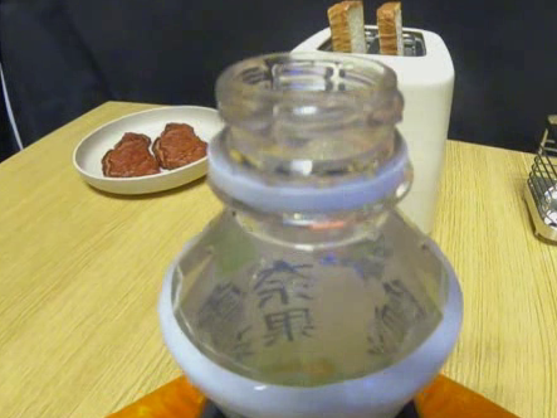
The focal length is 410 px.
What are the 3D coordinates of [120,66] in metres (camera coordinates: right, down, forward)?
(-0.294, -0.294, 0.673)

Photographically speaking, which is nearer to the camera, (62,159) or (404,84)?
(404,84)

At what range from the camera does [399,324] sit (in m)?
0.072

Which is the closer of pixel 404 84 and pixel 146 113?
pixel 404 84

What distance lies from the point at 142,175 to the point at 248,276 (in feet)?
1.160

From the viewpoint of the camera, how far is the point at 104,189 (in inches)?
15.37

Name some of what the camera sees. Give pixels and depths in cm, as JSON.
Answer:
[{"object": "bottle", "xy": [308, 281], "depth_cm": 7.0}]

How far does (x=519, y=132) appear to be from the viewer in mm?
439

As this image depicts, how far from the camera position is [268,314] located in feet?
0.234

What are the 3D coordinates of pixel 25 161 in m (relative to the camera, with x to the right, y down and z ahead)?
(-0.343, -0.069, 0.479)

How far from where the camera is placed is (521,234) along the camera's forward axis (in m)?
0.313

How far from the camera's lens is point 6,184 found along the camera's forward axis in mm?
421

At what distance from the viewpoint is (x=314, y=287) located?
70 millimetres

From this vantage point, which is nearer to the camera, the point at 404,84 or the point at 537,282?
the point at 404,84

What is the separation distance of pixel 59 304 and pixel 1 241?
0.127 metres

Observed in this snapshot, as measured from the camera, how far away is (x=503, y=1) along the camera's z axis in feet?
1.164

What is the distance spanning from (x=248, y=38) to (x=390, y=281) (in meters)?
0.546

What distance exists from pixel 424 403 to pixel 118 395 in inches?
6.88
